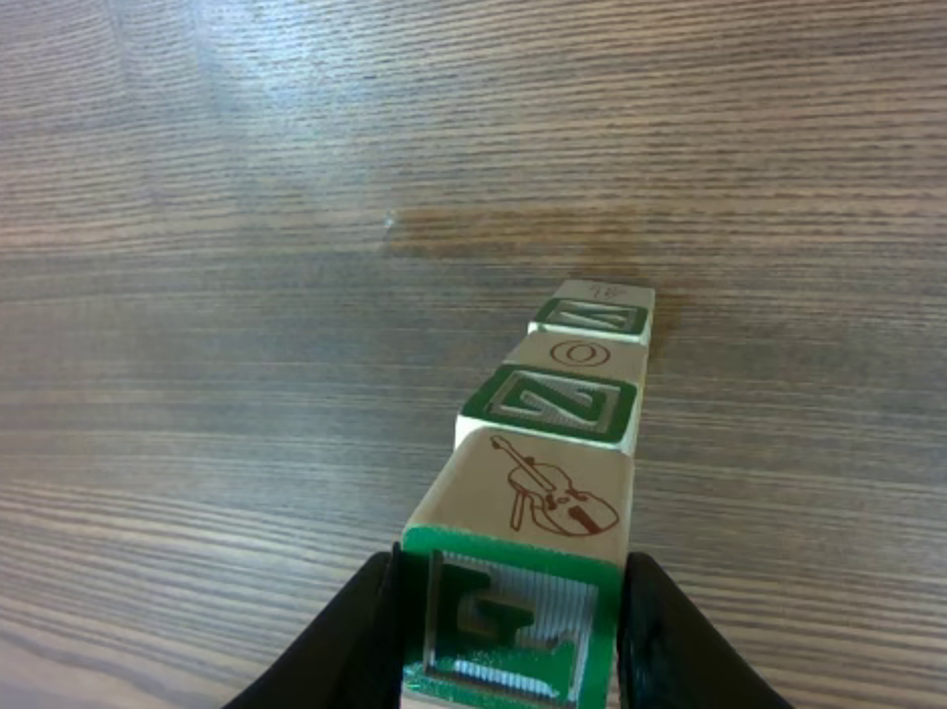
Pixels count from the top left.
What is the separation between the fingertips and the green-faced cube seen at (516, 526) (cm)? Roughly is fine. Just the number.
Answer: 1
